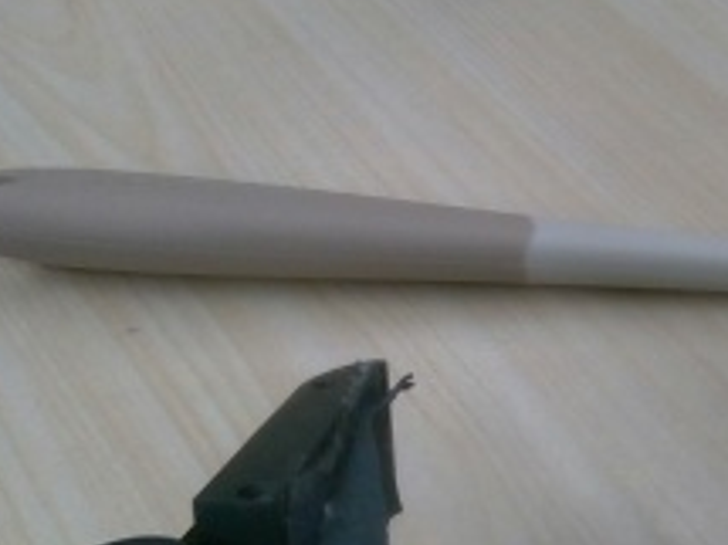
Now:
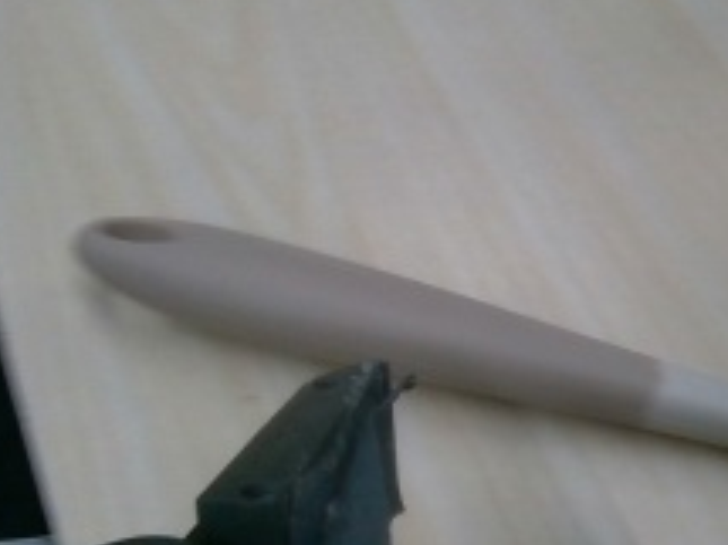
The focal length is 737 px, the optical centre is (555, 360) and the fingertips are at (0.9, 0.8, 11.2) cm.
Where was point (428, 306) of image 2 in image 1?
[291, 203]
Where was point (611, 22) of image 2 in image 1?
out of view
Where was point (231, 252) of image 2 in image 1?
[81, 185]
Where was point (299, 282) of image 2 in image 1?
[156, 201]
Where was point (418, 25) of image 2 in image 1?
out of view
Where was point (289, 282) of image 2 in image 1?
[145, 203]
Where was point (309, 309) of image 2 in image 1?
[171, 225]
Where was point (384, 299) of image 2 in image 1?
[245, 204]
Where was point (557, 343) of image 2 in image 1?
[425, 219]
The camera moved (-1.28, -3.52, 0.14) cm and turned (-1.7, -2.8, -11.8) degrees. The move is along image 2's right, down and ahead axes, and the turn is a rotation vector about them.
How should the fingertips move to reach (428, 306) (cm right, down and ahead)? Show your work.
Match in image 1: (291, 203)
Lens distortion: small
Without the rotation = (291, 203) rotated by (1.7, 2.8, 11.8) degrees = (368, 136)
Parallax in y = 136 - 306 = -170 px
Pixels from centre = 136 - 360 = -224 px
Depth = (focal length * move down - pixels from centre * move ahead) / parallax = (737 * (-3.52) - (-224) * 0.14) / (-170) = (-2594.24 - (-31.36)) / (-170) = -2562.88 / (-170) = 15.1 cm
Right of the camera = (x - centre x) * depth / focal length = (428 - 555) * 15.1 / 737 = -2.6 cm
Down from the camera = (y - centre y) * depth / focal length = (306 - 360) * 15.1 / 737 = -1.1 cm
Offset = (right, down, depth) - fingertips = (-2.6, -1.1, 15.1) - (0.9, 0.8, 11.2) = (-3.5, -1.9, 3.9) cm
Would closing now pinch that exact spot? no
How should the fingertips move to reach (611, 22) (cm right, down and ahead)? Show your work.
Match in image 1: out of view, so can't triangulate
Depth by eye ≈ 20.9 cm
Right of the camera = (x - centre x) * depth / focal length = (611 - 555) * 20.9 / 737 = 1.6 cm
Down from the camera = (y - centre y) * depth / focal length = (22 - 360) * 20.9 / 737 = -9.6 cm
Offset = (right, down, depth) - fingertips = (1.6, -9.6, 20.9) - (0.9, 0.8, 11.2) = (0.7, -10.4, 9.7) cm
Would closing now pinch that exact spot? no
